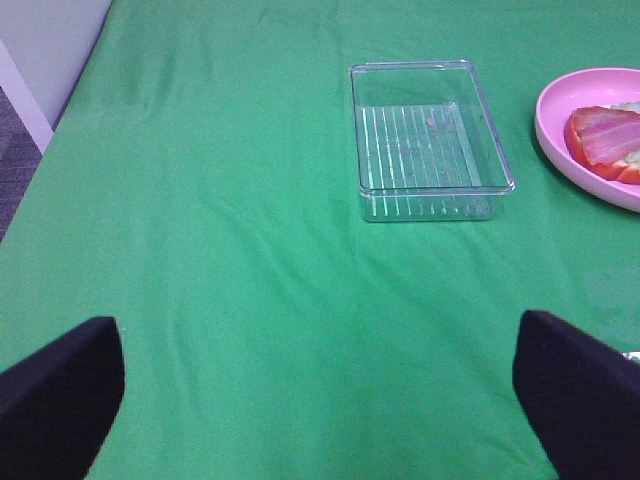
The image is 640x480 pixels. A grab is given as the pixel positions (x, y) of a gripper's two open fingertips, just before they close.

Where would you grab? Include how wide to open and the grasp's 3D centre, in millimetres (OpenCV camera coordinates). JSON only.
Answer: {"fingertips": [[451, 124], [501, 122]], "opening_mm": 52, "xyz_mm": [165, -99, 518]}

